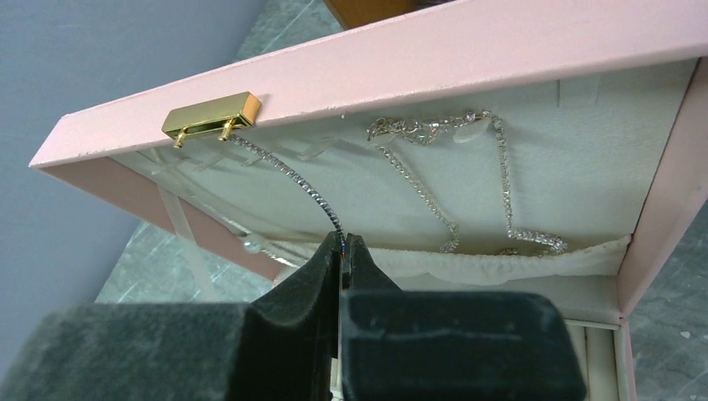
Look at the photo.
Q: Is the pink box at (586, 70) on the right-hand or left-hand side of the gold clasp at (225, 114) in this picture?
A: right
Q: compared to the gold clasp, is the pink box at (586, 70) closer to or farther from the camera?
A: closer
